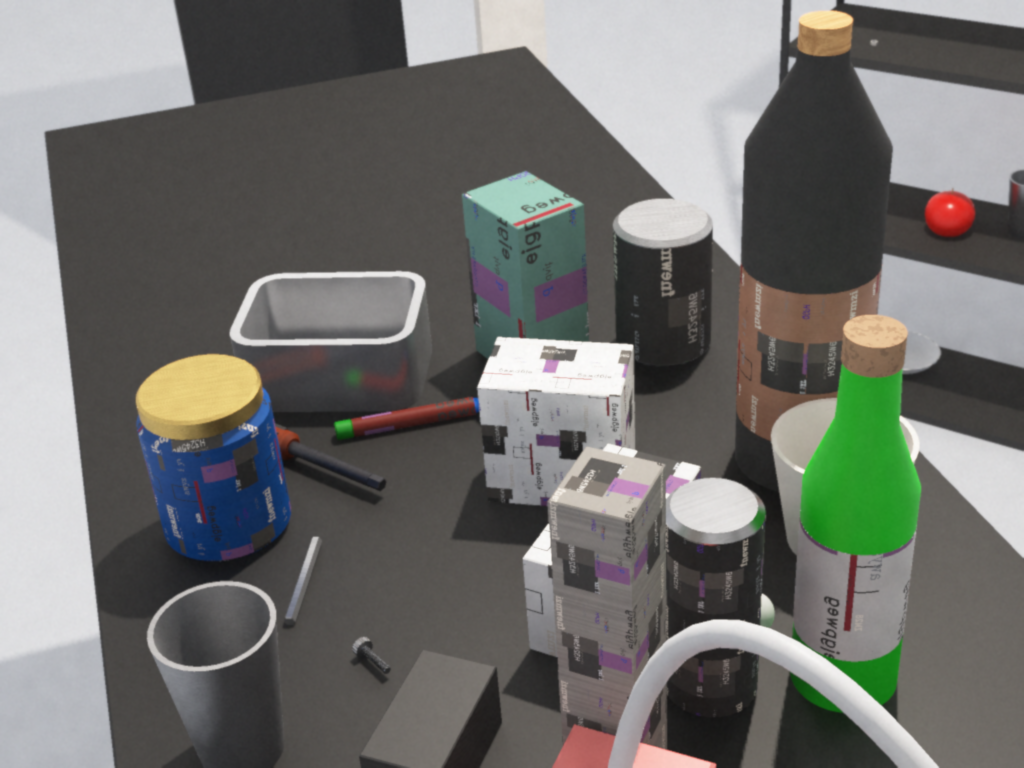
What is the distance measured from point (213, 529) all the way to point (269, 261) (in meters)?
0.42

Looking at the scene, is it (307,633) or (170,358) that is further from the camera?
(170,358)

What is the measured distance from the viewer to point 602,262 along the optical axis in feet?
4.02

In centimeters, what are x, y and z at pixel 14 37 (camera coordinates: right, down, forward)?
(-156.8, -109.2, 445.3)

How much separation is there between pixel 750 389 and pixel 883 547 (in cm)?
22.4

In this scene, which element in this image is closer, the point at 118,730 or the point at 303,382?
the point at 118,730

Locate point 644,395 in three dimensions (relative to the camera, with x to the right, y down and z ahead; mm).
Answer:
(99, 9, 1053)

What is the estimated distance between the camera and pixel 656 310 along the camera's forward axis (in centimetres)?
105.1

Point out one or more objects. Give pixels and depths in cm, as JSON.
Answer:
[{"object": "cup", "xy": [232, 691], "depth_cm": 72.5}, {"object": "bin", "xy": [336, 361], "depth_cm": 103.6}]

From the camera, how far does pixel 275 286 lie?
1.12m

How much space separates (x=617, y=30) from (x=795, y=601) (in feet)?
11.75

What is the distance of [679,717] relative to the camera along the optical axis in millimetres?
789

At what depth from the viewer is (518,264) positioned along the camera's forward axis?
3.311 feet

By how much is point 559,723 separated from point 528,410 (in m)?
0.21

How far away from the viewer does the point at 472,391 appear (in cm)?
107.2

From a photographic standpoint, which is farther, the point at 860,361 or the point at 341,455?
the point at 341,455

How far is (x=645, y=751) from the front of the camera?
0.68 meters

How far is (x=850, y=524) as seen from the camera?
2.334 feet
